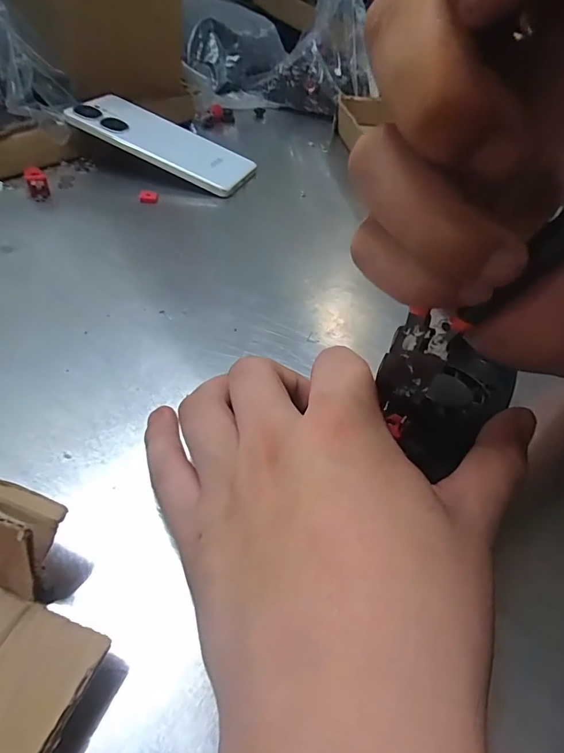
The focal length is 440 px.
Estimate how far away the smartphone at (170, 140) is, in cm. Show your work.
Edge pixels: (80, 104), (245, 183)
Real size across the view ≈ 16.8 cm
Size in the image = sqrt((245 - 80)^2 + (183 - 104)^2) = 183 px
Distance from the camera = focal length * real size / size in the image = 440 * 16.8 / 183 = 40.4 cm
